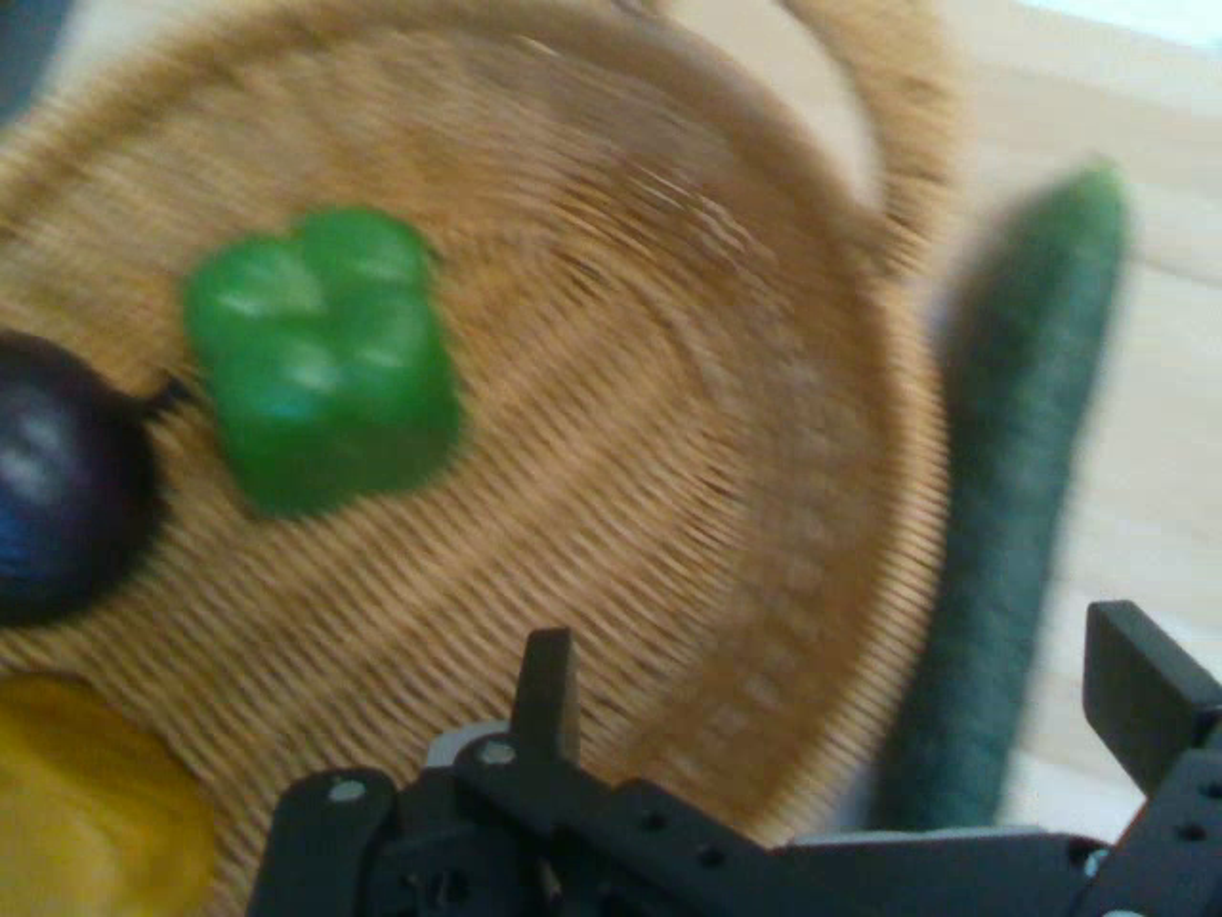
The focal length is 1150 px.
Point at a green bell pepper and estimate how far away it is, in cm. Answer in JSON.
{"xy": [325, 360], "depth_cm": 26.5}
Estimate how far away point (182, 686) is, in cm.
33.5
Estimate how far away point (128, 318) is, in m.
0.340
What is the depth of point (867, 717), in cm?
25.2
